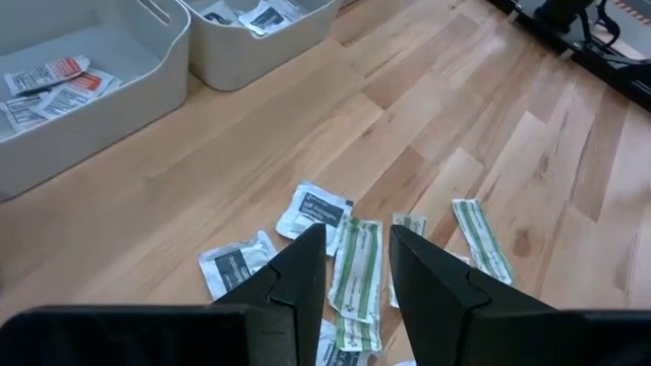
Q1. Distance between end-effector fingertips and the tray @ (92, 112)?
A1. 21.7 cm

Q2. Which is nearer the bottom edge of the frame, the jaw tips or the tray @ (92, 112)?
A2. the jaw tips

